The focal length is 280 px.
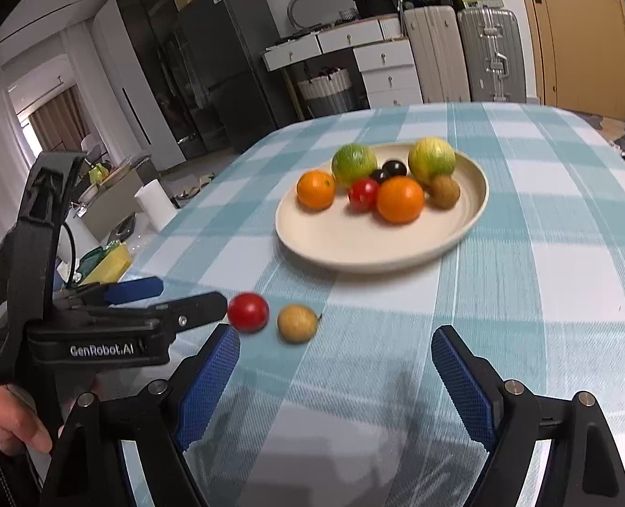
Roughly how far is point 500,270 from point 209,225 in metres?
0.363

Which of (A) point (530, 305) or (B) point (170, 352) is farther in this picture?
(B) point (170, 352)

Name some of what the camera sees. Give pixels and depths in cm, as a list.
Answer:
- loose red tomato [249, 311]: 20.0 cm
- cream plate [359, 242]: 24.6 cm
- small brown fruit [297, 323]: 18.1 cm

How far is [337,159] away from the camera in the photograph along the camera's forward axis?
290 millimetres

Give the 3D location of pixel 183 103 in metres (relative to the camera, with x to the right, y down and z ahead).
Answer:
(-1.300, -1.471, 2.294)

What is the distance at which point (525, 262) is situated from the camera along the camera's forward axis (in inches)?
6.70

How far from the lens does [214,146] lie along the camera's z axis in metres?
2.576

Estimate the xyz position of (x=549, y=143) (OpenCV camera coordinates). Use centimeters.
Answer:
(33.5, -16.2, 27.5)

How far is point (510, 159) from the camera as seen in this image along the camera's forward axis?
272 mm

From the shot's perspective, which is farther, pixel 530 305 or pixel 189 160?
pixel 189 160

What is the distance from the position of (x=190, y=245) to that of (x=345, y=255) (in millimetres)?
235

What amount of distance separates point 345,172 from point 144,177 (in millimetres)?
1686

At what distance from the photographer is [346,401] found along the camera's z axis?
0.492ft

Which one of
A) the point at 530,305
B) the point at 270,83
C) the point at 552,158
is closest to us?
the point at 530,305

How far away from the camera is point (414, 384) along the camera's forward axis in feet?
0.469

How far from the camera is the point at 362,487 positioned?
0.351 feet

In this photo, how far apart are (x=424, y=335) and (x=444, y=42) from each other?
179.7cm

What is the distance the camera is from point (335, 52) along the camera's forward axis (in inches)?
64.07
